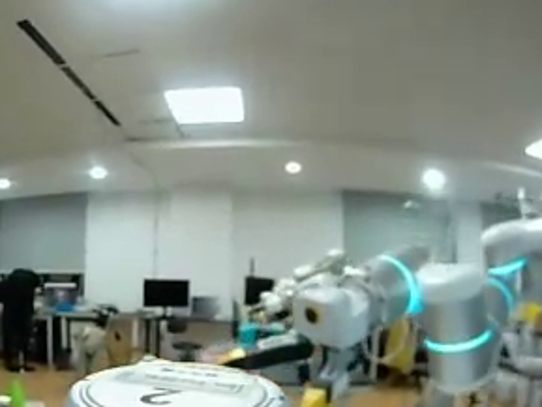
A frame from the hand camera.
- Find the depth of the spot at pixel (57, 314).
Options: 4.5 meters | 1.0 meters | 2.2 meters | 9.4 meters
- 4.5 meters
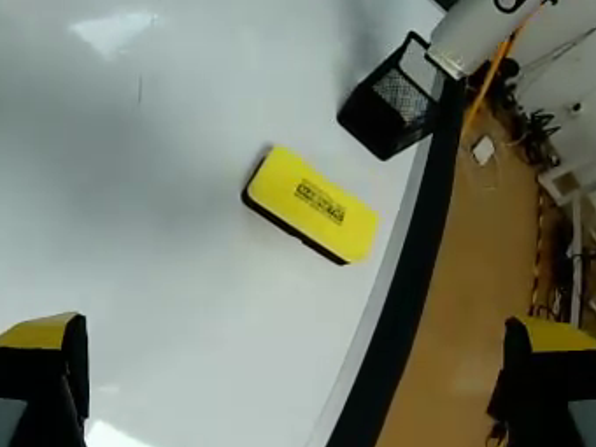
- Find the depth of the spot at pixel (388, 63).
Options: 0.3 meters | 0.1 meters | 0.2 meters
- 0.3 meters
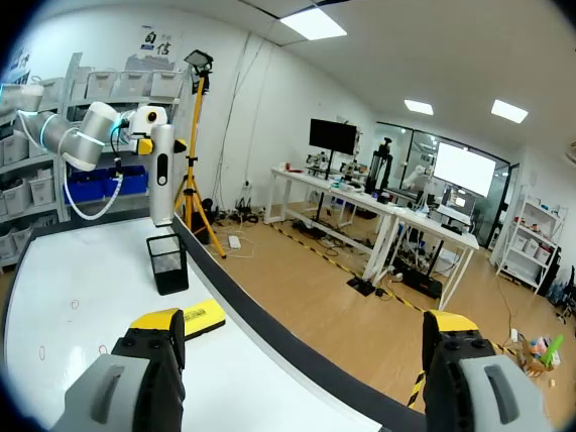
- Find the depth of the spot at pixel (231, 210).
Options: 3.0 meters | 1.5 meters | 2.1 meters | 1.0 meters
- 3.0 meters
